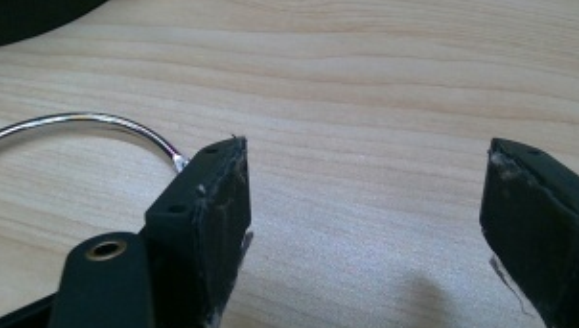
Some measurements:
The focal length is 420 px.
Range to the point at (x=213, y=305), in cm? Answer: 7.5 centimeters
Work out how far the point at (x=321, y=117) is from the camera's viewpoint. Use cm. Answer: 15.1 centimeters
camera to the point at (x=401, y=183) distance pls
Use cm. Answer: 13.6 centimeters
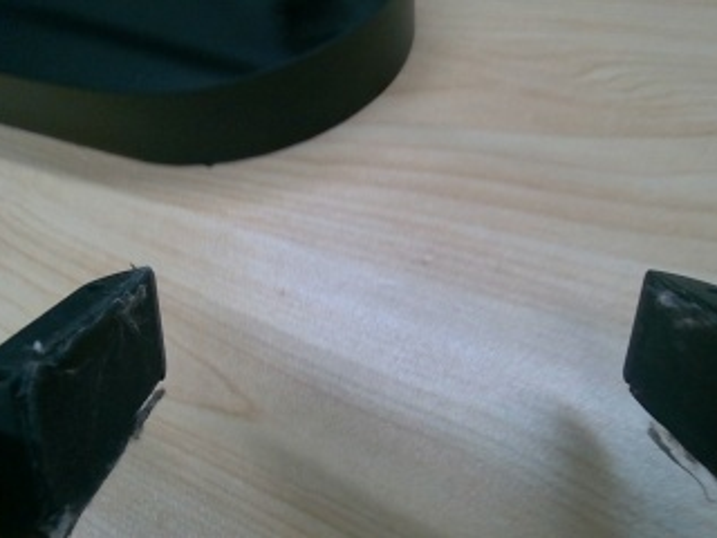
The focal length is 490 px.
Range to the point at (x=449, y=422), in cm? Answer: 11.2 centimeters
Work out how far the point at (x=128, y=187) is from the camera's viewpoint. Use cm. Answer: 16.6 centimeters
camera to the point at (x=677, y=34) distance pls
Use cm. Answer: 18.0 centimeters
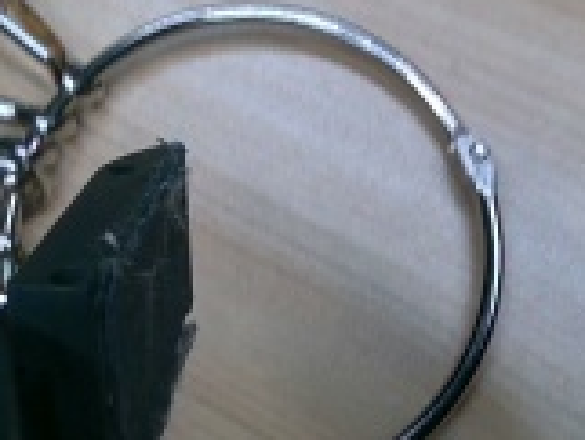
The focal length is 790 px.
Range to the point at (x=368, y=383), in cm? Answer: 13.0 centimeters
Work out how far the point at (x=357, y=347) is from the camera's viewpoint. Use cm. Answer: 13.2 centimeters
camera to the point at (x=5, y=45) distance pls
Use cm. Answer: 15.5 centimeters
